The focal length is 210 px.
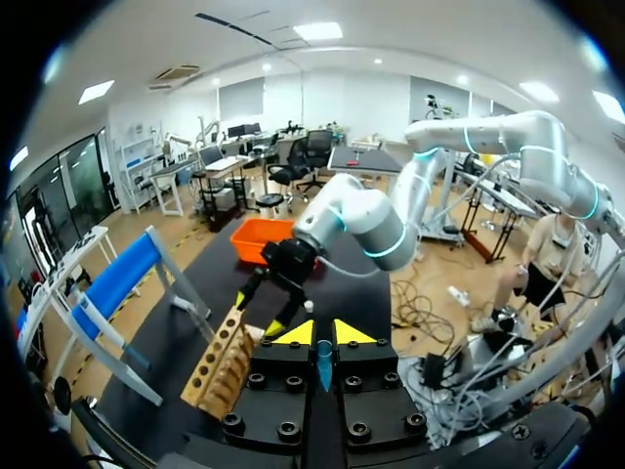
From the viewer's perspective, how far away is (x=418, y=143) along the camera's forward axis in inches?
20.47

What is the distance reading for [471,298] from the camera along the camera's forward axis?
1.43 meters

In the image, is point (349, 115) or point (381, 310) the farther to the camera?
point (349, 115)

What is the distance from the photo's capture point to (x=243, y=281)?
1.956 feet

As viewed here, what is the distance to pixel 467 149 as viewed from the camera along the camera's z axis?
15.79 inches

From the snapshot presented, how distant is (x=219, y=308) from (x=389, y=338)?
1.488ft

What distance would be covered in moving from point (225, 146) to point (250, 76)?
203.5cm

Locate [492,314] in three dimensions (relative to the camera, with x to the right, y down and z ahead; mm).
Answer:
(1253, 512, 1088)

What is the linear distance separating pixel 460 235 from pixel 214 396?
2.55 meters

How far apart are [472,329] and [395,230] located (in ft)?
4.76

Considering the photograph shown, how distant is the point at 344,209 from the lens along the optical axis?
40.2 cm

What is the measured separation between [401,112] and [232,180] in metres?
4.17

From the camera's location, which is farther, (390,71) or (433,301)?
(390,71)

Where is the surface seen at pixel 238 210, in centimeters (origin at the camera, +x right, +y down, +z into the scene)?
(-114.6, -46.7, 264.1)

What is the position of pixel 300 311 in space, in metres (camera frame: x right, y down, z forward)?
(-0.058, 0.171, 0.515)

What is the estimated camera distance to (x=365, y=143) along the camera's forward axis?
10.452 ft

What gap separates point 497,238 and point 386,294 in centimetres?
292.7

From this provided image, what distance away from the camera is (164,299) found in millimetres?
506

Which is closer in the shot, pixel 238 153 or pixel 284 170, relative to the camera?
pixel 284 170

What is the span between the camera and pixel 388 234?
36.8 cm

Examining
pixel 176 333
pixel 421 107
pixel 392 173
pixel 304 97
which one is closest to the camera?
pixel 176 333

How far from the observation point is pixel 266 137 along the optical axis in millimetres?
4598

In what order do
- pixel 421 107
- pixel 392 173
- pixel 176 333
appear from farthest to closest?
pixel 421 107, pixel 392 173, pixel 176 333
